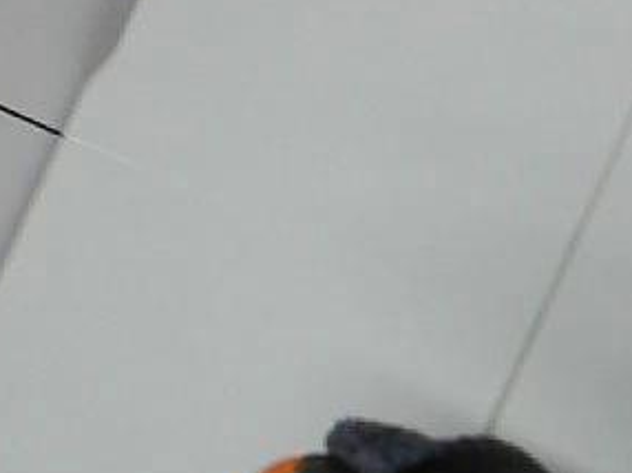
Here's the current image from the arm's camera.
Depth-wise, of point x=582, y=295 and point x=133, y=350, the nearer is point x=582, y=295.
Of point x=593, y=182 and point x=135, y=235, the more remote from the camera is point x=135, y=235.
By my estimate, point x=314, y=166 is 82.4 centimeters from the camera.
Measured in 3D, the distance from point x=56, y=244 to point x=20, y=339 is 9.3 centimeters.
Relative to the camera, point x=56, y=244 sits at a depth of 103.0 centimeters.
The picture puts point x=20, y=339 at a depth of 102.2 centimeters.
